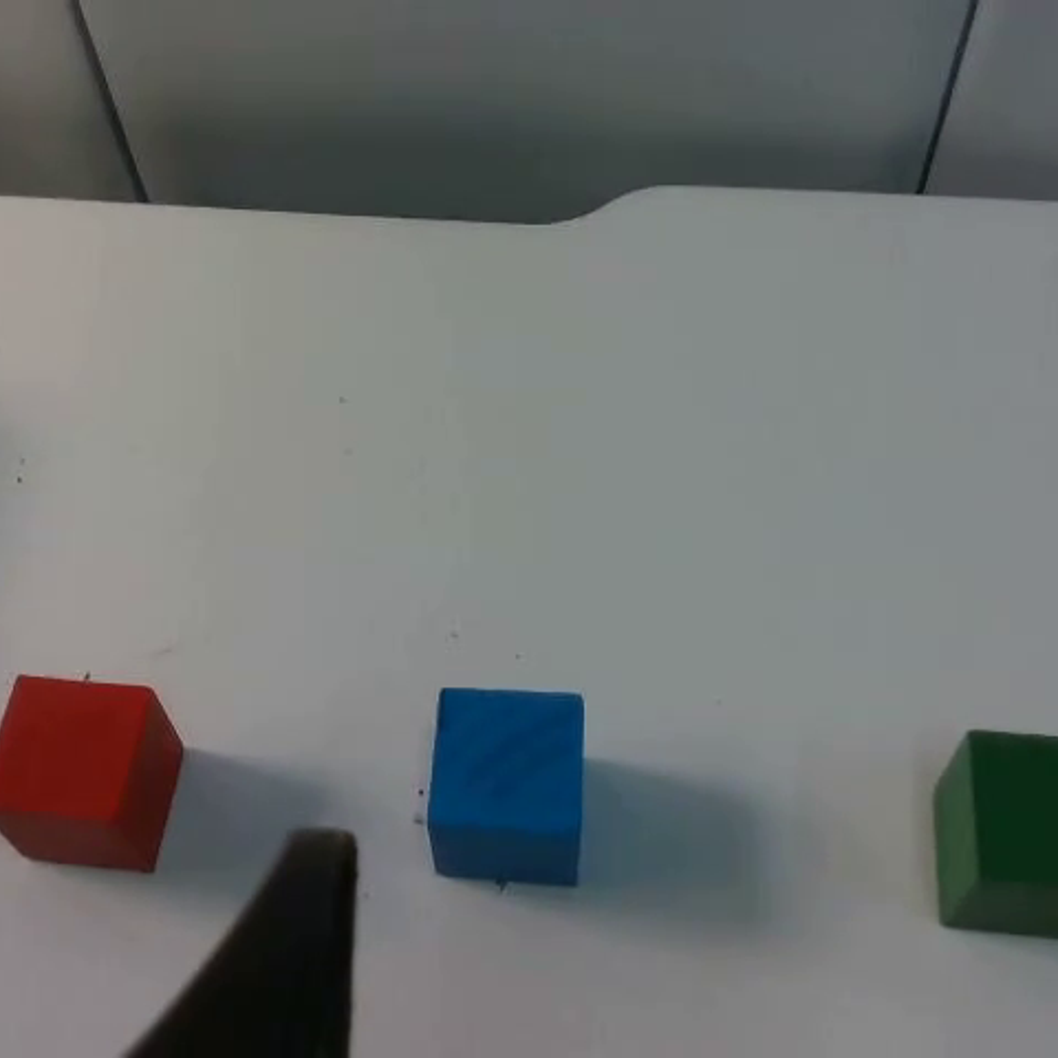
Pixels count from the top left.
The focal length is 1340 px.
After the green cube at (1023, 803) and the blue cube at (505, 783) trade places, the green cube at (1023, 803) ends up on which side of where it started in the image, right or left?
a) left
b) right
a) left

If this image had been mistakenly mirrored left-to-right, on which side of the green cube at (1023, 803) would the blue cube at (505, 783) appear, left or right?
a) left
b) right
b) right

